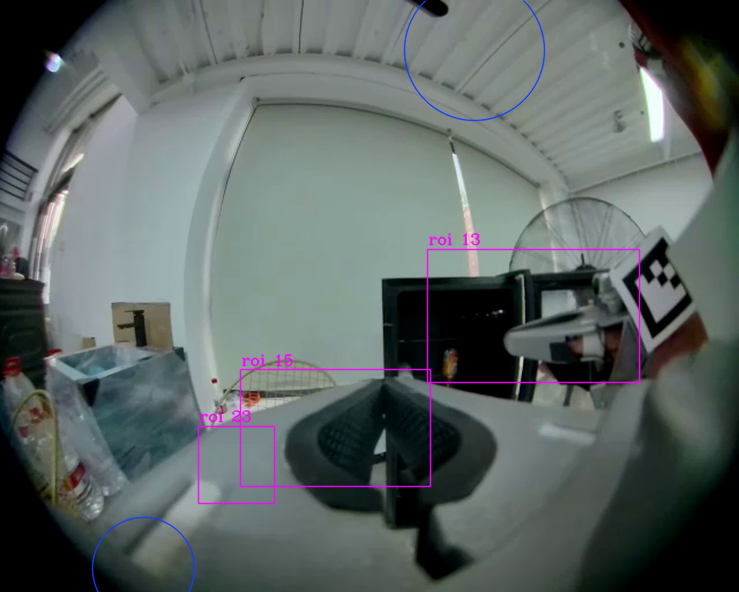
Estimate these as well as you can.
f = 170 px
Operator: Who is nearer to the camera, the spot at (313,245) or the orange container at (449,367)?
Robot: the orange container at (449,367)
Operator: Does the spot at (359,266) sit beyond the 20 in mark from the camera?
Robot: yep
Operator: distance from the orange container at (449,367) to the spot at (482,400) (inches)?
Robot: 24.5 in
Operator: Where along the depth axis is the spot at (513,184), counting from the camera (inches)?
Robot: 59.9 in
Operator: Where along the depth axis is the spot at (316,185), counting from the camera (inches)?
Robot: 38.0 in
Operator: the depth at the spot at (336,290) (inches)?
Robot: 38.5 in
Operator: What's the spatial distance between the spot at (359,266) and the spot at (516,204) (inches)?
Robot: 75.7 in
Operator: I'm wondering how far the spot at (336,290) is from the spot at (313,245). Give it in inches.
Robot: 11.6 in
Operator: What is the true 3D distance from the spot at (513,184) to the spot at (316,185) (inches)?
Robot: 84.2 in
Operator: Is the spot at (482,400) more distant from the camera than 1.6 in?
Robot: yep
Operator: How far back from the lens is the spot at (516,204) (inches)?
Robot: 59.0 in
